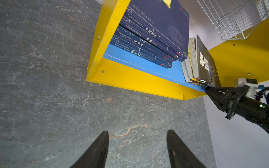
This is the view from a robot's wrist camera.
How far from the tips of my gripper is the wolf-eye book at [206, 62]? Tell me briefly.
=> The wolf-eye book at [206, 62] is 39 centimetres away.
